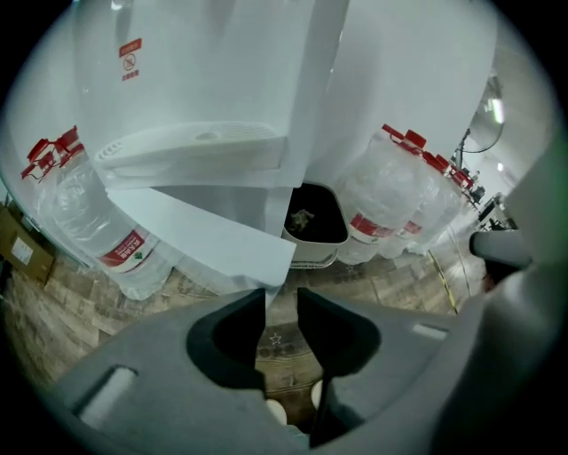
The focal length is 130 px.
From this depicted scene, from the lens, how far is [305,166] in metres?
0.137

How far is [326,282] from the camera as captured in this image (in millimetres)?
479

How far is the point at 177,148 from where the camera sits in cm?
8.7

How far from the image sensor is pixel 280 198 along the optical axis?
0.705ft

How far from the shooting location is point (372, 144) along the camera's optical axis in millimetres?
369

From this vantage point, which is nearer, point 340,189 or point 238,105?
point 238,105

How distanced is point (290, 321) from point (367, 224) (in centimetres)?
39.5

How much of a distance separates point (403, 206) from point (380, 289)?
403 millimetres

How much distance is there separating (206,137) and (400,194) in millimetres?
390

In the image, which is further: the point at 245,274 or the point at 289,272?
the point at 289,272

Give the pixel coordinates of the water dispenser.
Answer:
[213, 80]

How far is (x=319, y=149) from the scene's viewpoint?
39.9 cm

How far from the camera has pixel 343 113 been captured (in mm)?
309

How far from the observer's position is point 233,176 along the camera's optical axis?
0.425ft

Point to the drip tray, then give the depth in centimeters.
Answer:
(191, 147), 9.1 centimeters

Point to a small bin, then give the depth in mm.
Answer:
(312,222), 444 mm

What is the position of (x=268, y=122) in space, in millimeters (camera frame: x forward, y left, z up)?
(105, 15, 94)

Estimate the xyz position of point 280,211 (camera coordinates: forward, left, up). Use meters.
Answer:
(0.241, 0.008, 0.023)

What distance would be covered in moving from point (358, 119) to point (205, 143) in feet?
1.504
